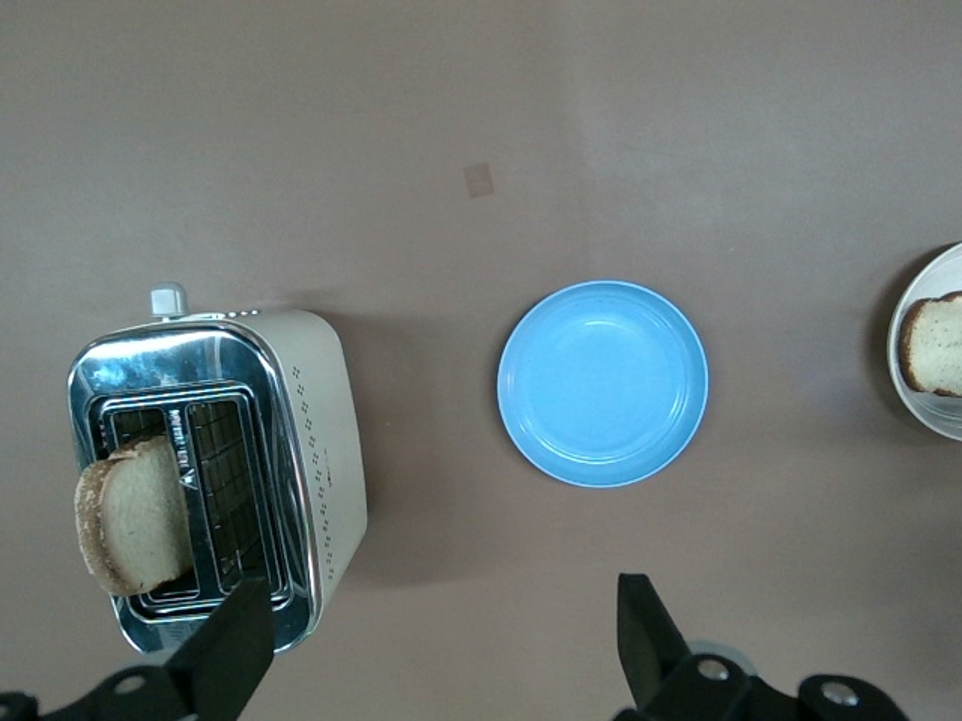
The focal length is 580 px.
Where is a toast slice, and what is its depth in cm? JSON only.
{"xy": [128, 502], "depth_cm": 37.7}
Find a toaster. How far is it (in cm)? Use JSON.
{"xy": [245, 389], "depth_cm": 38.9}
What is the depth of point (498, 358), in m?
0.569
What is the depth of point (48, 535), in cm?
59.9
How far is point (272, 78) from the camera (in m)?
0.535
